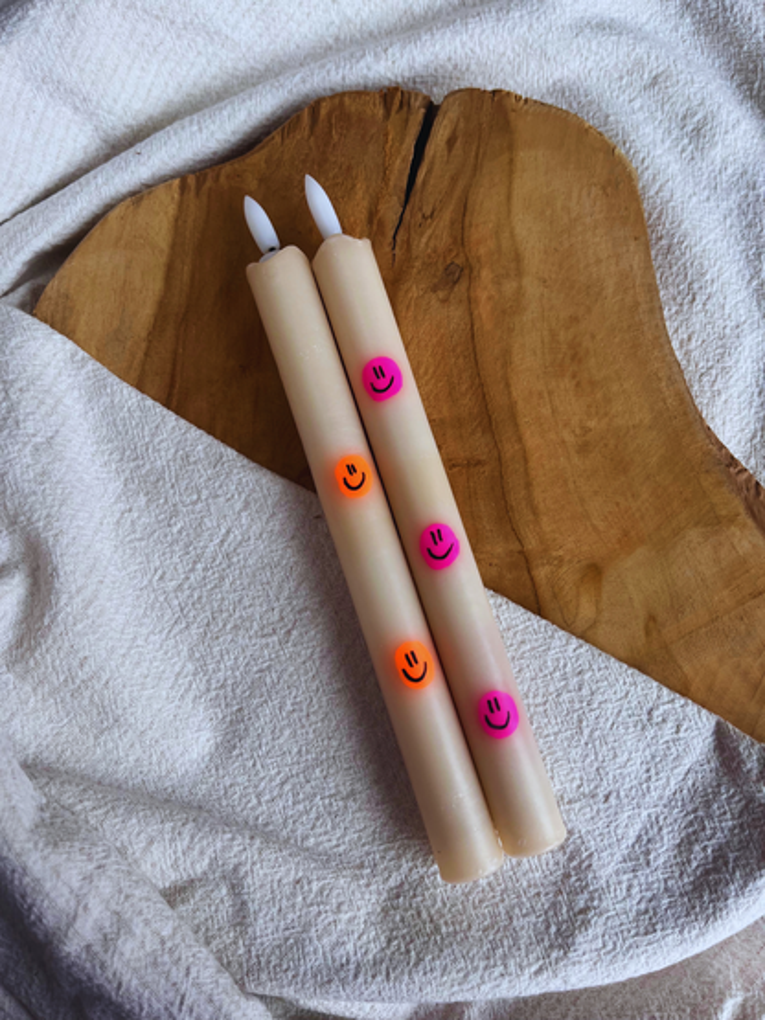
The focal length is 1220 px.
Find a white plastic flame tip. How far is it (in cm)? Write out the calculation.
Position in the image: (320, 208)
Endpoints: (308, 175), (331, 236)
Size in pixels = √((331 − 308)² + (236 − 175)²) = 65 px
Physical size ≈ 2.3 cm
Distance from the camera = focal length × physical size / size in pixels = 1220 × 2.3 / 65 = 43.2 cm
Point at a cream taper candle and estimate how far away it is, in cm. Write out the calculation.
Position in the image: (372, 557)
Endpoints: (251, 199), (477, 877)
Size in pixels = √((477 − 251)² + (877 − 199)²) = 715 px
Physical size ≈ 24.6 cm
Distance from the camera = focal length × physical size / size in pixels = 1220 × 24.6 / 715 = 42.0 cm
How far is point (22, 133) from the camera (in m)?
0.502
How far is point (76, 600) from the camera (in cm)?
44.5
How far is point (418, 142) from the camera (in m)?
0.482
